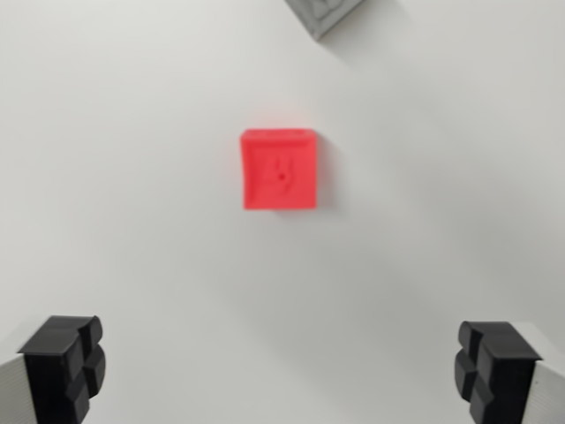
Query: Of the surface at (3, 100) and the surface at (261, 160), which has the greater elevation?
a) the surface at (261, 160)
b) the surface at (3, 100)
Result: a
